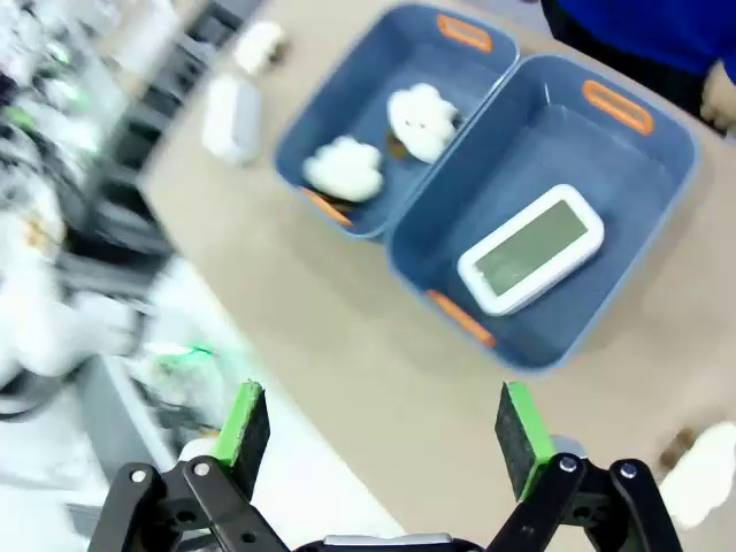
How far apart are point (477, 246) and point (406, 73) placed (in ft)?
0.97

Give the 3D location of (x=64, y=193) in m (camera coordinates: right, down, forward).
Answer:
(-1.380, -0.399, 1.508)

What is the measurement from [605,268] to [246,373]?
2.160ft

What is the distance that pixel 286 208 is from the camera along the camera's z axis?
59.4cm

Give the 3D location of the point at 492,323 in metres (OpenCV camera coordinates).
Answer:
(0.127, 0.043, 0.421)

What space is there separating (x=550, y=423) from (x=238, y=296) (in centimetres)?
46.4

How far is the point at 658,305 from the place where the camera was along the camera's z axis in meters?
0.35

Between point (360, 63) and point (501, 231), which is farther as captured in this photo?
point (360, 63)

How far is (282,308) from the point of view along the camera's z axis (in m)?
0.57

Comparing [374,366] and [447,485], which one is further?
[374,366]

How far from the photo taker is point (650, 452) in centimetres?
32.2

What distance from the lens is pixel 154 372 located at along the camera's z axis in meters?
0.81

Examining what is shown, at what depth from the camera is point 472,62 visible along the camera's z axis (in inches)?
18.50

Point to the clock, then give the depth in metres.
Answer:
(531,248), 0.364 metres

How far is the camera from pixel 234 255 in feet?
2.08

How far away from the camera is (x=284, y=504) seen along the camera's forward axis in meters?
0.69

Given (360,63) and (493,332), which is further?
(360,63)

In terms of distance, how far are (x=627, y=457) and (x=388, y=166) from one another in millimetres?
437
